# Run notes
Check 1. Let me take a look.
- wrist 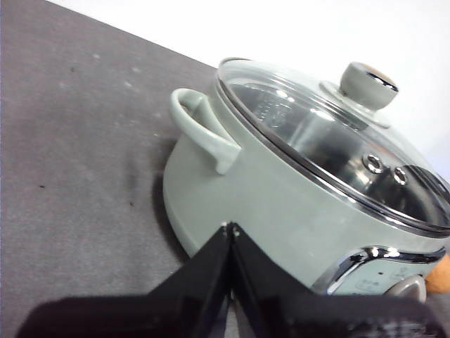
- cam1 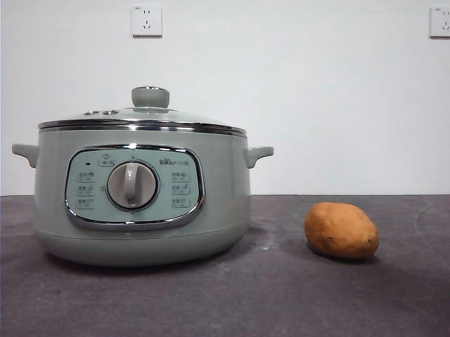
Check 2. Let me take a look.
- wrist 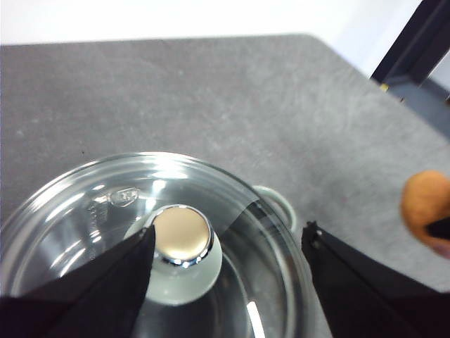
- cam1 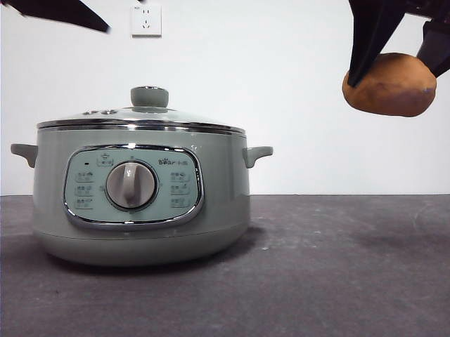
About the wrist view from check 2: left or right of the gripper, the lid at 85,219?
left
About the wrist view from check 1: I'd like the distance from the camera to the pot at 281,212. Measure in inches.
7.8 inches
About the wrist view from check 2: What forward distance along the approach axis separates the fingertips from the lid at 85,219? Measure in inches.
5.5 inches
